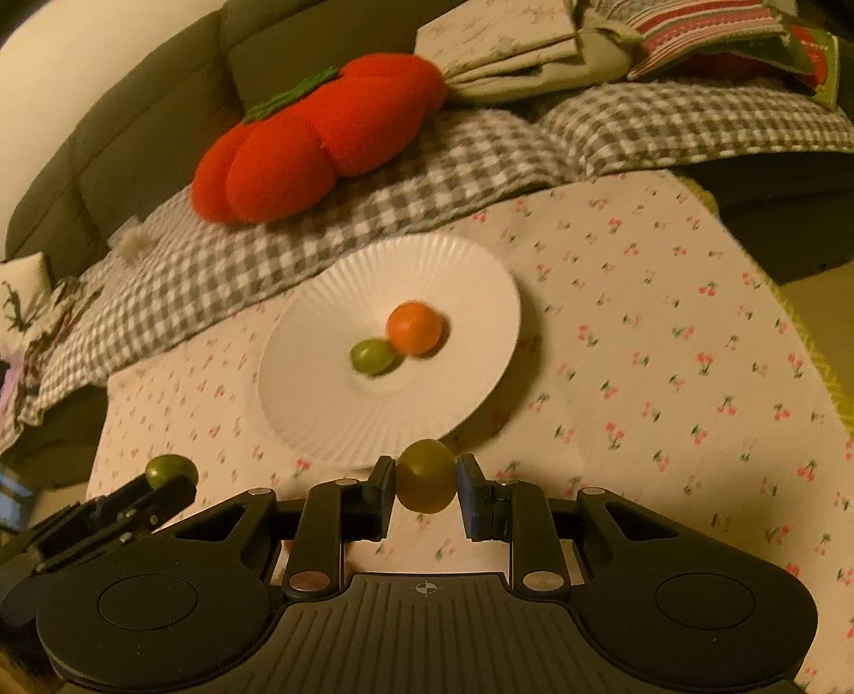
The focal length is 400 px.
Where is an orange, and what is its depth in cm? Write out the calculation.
Position in the image: (413, 326)
Edge pixels: (394, 309), (433, 348)
Apparent span = sqrt((433 - 394)^2 + (348 - 309)^2) = 55 px
Real span ≈ 4.1 cm
Distance = focal length * real span / apparent span = 400 * 4.1 / 55 = 29.8 cm
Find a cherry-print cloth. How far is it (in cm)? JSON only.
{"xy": [659, 379], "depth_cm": 23.4}
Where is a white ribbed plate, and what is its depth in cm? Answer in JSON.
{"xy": [333, 413], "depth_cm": 29.0}
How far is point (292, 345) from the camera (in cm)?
32.8
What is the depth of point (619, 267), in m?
0.29
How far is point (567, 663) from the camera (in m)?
0.04
